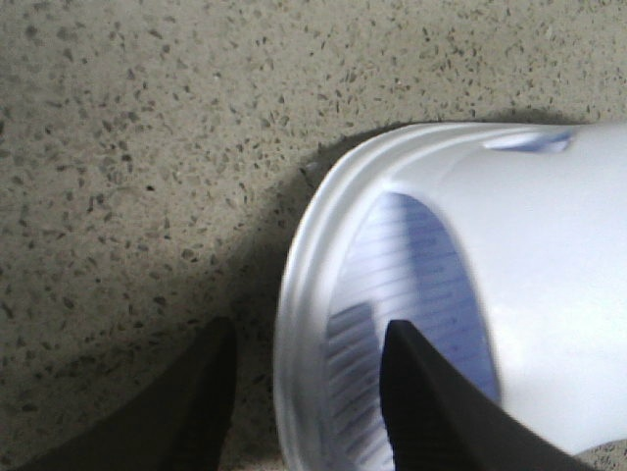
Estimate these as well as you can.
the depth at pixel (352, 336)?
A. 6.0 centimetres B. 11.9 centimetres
B.
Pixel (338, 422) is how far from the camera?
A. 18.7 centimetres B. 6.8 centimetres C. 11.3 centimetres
C.
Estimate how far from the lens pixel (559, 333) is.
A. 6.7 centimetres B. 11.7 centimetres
B.
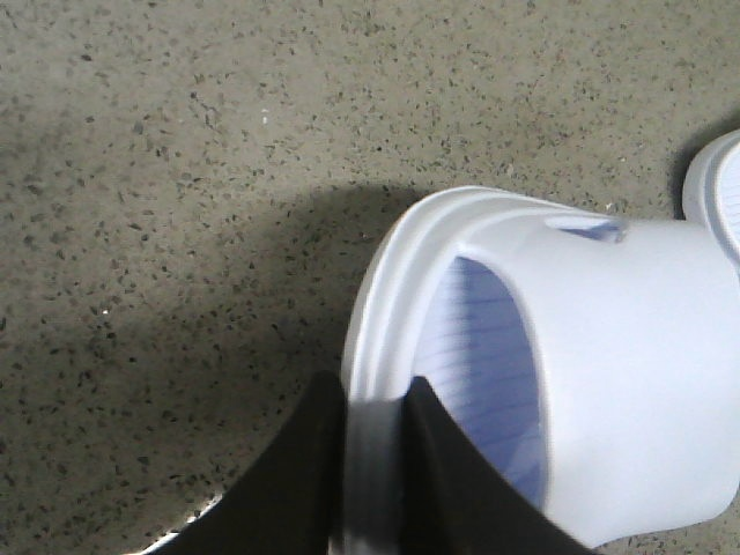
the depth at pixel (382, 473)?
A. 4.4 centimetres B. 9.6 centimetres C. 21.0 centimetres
B.
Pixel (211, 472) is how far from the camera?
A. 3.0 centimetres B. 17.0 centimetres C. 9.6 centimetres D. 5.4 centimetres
B.
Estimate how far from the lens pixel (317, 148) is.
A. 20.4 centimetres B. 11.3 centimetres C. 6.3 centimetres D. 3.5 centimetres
A.
